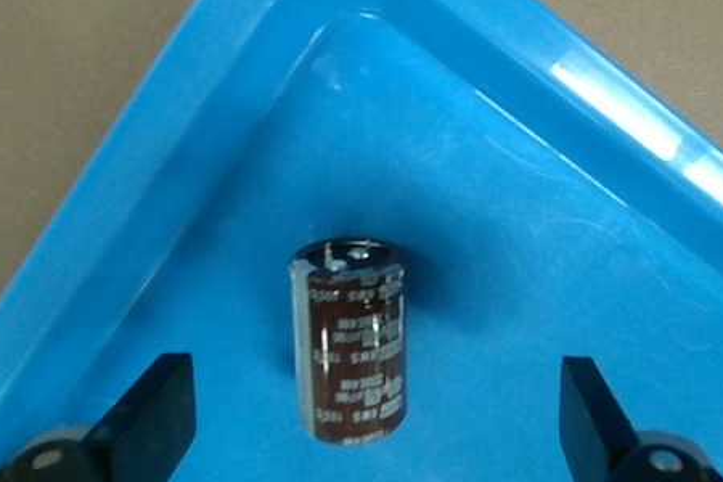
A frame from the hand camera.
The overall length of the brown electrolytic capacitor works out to 0.052 m.
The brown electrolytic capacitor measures 0.028 m across.
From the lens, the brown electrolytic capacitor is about 0.151 m away.
